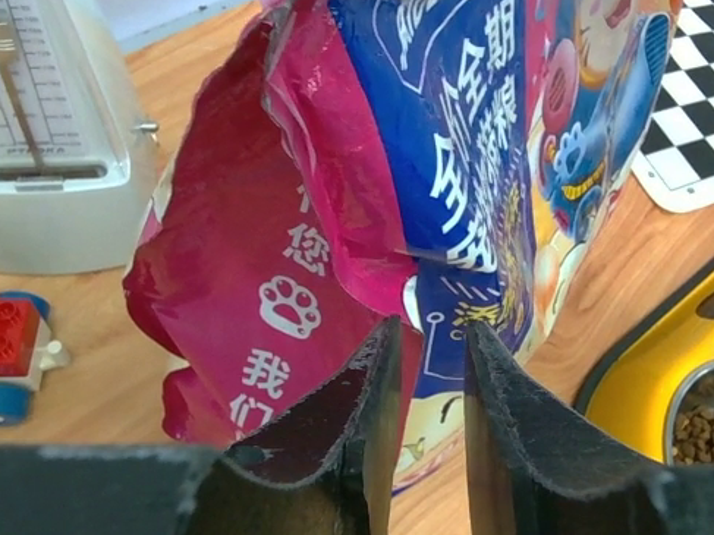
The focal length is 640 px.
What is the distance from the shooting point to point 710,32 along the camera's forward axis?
590 millimetres

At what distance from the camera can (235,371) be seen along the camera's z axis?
0.704 feet

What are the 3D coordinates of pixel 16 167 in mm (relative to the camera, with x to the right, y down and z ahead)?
(-162, -48, 325)

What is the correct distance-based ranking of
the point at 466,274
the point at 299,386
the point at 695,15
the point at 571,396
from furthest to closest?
the point at 695,15
the point at 571,396
the point at 299,386
the point at 466,274

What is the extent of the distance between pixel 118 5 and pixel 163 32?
0.035m

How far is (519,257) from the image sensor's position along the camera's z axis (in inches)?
8.21

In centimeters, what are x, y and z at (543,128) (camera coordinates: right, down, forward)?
(6.8, -5.0, 22.2)

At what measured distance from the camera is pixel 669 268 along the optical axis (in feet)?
1.444

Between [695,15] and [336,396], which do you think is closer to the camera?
[336,396]

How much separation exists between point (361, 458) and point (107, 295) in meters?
0.329

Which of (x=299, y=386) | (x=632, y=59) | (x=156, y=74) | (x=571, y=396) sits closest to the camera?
(x=299, y=386)

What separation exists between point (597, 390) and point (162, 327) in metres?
0.270

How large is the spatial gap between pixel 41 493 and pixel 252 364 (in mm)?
176

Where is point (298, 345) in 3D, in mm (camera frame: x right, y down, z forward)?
(-17, 24, 198)

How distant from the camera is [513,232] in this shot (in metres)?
0.201

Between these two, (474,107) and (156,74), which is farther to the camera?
(156,74)

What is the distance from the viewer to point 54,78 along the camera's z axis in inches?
11.55

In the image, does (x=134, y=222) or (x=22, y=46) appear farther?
(x=134, y=222)

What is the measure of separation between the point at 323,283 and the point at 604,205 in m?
0.185

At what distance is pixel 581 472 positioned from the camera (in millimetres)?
66

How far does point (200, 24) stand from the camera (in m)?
0.486

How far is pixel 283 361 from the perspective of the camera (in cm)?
20.4

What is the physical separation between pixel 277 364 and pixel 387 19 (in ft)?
0.405
